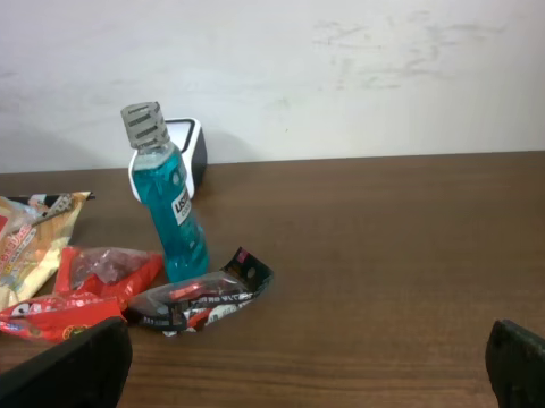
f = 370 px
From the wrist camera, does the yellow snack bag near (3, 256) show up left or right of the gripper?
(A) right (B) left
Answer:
(B)
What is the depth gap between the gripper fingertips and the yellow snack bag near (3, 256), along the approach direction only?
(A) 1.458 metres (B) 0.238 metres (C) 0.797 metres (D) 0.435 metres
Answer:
(B)
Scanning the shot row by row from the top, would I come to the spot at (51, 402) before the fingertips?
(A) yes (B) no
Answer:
(B)
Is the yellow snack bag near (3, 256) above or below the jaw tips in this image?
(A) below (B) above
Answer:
(B)
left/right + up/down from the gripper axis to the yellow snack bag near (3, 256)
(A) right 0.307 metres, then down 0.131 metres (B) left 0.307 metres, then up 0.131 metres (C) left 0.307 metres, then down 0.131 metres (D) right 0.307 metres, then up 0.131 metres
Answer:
(C)
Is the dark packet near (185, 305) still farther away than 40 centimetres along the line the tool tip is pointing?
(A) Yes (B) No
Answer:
(B)
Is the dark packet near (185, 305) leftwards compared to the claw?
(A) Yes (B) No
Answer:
(A)
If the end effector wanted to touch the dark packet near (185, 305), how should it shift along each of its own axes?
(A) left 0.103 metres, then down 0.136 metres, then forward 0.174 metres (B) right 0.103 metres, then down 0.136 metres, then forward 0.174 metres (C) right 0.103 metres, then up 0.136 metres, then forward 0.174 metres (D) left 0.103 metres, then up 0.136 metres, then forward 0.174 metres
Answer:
(A)
